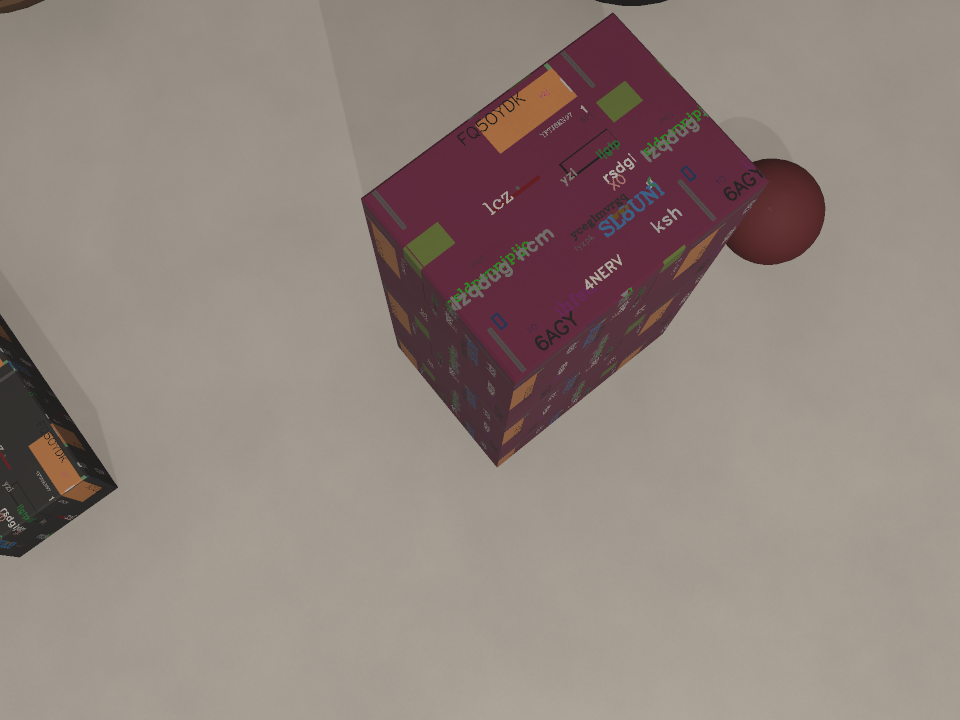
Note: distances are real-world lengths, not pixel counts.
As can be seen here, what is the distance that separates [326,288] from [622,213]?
19.2cm

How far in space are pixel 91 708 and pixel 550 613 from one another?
179 millimetres

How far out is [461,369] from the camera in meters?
0.334

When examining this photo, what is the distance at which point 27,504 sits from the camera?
388mm

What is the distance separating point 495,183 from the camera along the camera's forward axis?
28.4 cm

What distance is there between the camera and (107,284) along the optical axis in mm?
445

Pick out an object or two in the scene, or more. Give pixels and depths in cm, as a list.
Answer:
- box (555, 234): 28.1 cm

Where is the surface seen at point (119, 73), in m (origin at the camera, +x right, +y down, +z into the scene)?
(-0.158, -0.125, 0.467)

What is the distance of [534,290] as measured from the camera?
0.911 ft

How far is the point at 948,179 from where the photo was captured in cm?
46.1

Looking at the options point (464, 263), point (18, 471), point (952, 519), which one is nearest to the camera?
point (464, 263)

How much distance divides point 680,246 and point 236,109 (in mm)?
255

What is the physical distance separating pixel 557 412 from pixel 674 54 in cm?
17.7

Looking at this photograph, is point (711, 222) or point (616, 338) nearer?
point (711, 222)

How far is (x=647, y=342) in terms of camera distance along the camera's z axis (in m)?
0.427

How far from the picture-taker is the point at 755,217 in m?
0.415

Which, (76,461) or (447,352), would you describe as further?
(76,461)

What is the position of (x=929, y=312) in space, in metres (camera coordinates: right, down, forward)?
(0.188, -0.020, 0.447)
